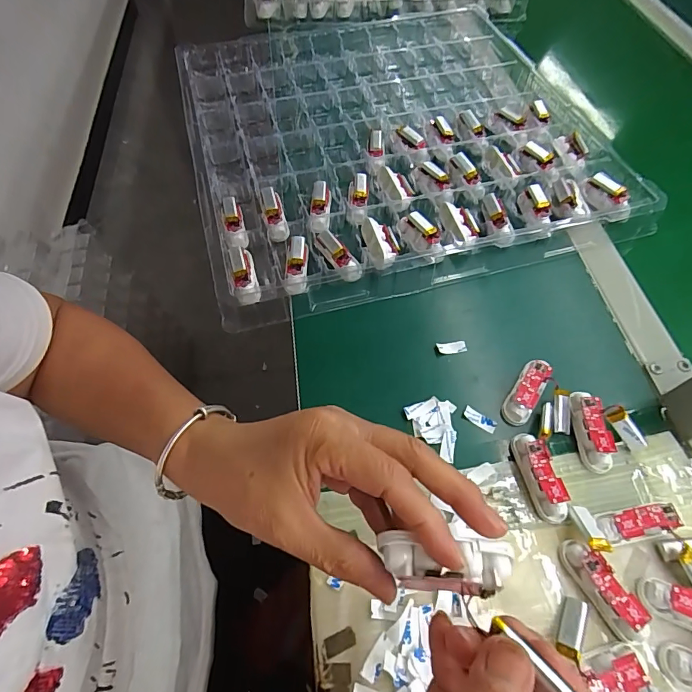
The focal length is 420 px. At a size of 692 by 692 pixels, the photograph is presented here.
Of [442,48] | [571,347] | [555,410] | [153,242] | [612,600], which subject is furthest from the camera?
[153,242]

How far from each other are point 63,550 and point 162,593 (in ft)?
0.42

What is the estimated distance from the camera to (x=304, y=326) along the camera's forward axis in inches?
15.34

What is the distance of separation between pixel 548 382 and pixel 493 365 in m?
0.05

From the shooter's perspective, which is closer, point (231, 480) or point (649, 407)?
point (231, 480)

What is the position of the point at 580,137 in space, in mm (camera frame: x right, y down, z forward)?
(270, -241, 481)

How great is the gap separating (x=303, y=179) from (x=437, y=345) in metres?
0.24

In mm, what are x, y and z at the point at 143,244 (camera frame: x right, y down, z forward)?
(-681, -345, 1395)

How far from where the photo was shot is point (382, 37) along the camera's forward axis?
63.0 cm

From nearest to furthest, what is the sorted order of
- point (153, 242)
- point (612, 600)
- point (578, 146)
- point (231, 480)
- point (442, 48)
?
point (231, 480)
point (612, 600)
point (578, 146)
point (442, 48)
point (153, 242)

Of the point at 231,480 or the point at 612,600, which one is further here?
the point at 612,600

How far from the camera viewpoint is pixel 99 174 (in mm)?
1452

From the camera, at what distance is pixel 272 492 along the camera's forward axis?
206 mm

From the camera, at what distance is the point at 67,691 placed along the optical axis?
23.3 cm

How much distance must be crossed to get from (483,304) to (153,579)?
36.5cm

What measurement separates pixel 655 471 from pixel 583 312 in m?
0.15

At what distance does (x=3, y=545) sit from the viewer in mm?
219

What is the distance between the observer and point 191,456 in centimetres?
23.5

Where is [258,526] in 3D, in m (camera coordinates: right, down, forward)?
(-0.042, 0.085, 0.206)

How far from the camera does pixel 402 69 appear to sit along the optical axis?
0.58 metres

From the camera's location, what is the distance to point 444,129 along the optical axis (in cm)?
48.9

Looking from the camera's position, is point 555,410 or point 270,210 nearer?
point 555,410

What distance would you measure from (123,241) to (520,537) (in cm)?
147.4
